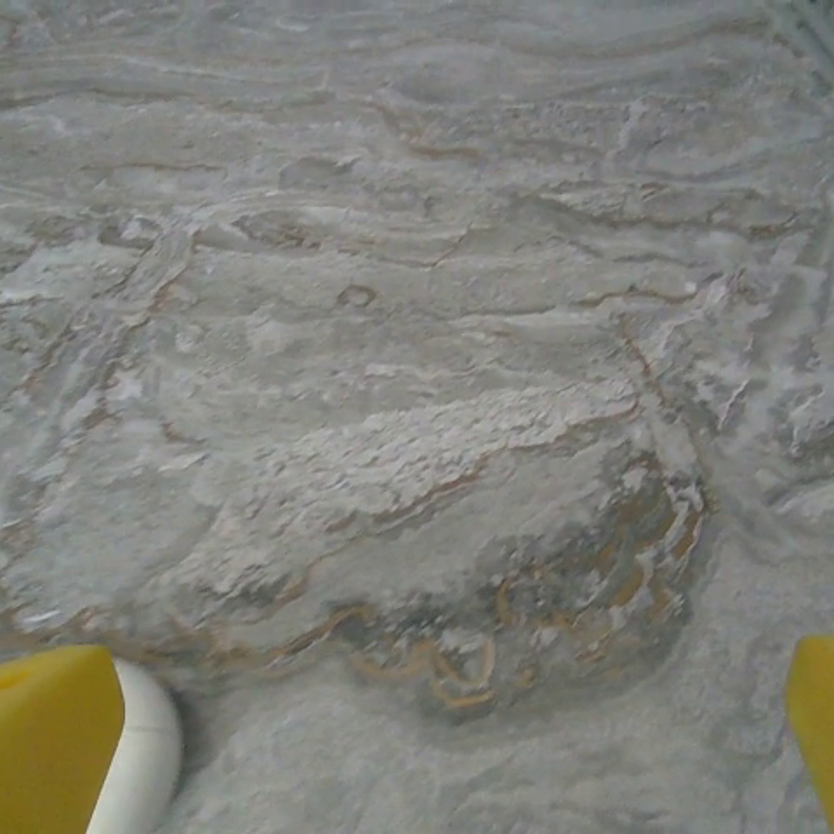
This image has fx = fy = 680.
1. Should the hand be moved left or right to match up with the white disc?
left
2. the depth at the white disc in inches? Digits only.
5.9
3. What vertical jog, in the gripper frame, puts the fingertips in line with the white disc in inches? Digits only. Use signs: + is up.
-2.7
